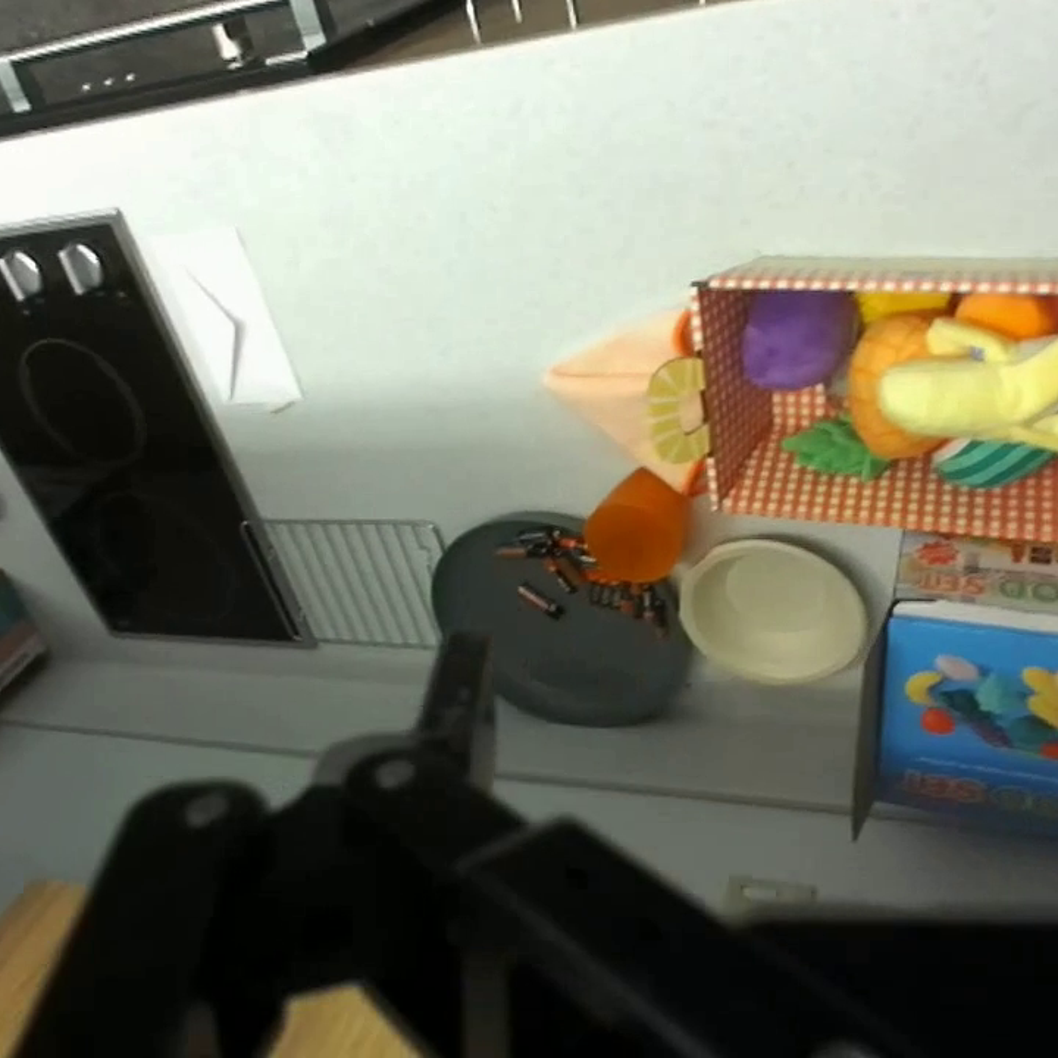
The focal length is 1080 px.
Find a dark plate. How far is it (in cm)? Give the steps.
Location: (566, 660)
Opposite edges: (451, 544), (671, 703)
Size in pixels = √((671 - 451)² + (703 - 544)²) = 271 px
True size ≈ 25.7 cm
Depth = focal length × true size / size in pixels = 1080 × 25.7 / 271 = 102.4 cm
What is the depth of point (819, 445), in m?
0.762
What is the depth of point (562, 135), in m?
0.759
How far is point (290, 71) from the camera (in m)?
0.834
